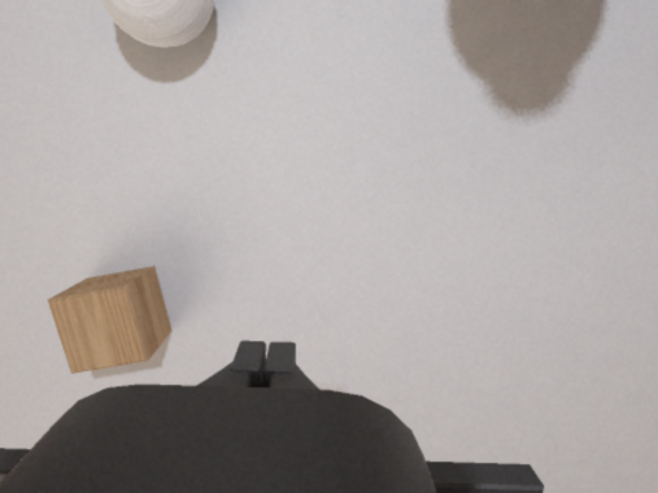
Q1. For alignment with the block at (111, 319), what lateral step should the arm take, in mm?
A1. Should be 70 millimetres to the left.

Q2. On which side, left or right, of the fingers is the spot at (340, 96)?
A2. Right for the spot at (340, 96).

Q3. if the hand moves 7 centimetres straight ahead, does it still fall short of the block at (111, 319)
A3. nope

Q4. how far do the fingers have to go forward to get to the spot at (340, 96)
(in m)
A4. 0.089 metres from the fingertips.

